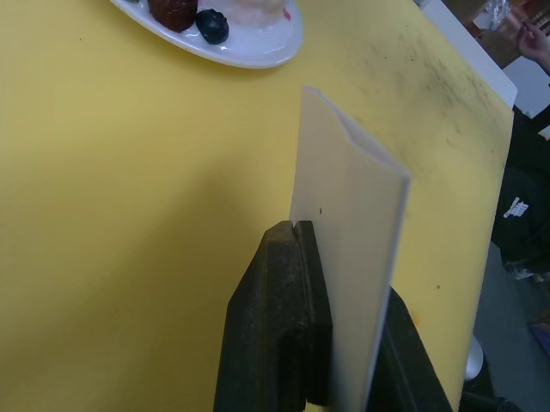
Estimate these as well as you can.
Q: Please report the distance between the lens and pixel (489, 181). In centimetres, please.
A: Approximately 26.7 cm.
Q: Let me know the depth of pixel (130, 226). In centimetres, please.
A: 9.9 cm.
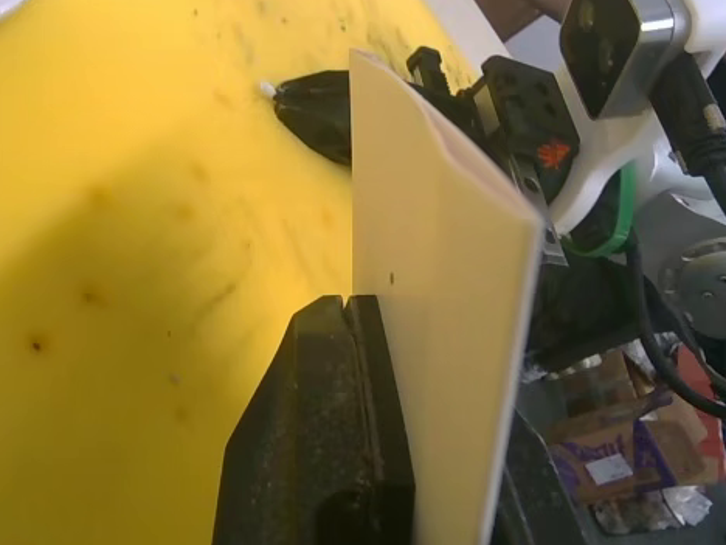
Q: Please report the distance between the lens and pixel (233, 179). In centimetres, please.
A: Approximately 16.5 cm.
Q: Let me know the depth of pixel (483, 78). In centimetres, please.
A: 23.0 cm.
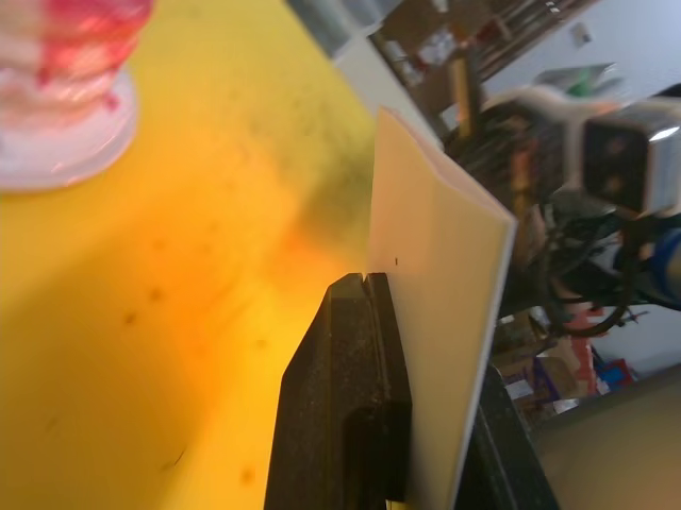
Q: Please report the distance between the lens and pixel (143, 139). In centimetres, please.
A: Approximately 20.1 cm.
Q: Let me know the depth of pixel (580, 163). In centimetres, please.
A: 20.5 cm.
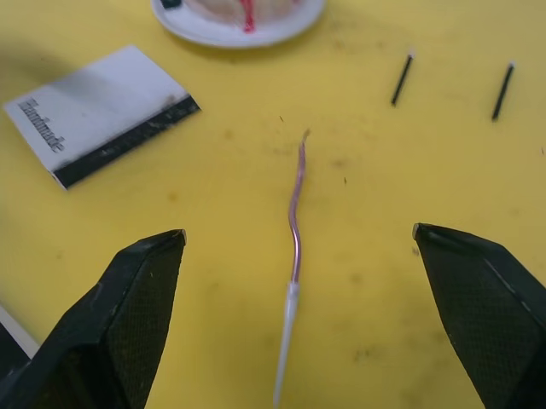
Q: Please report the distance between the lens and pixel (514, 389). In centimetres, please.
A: Approximately 6.3 cm.
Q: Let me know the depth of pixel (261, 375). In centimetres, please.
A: 12.1 cm.
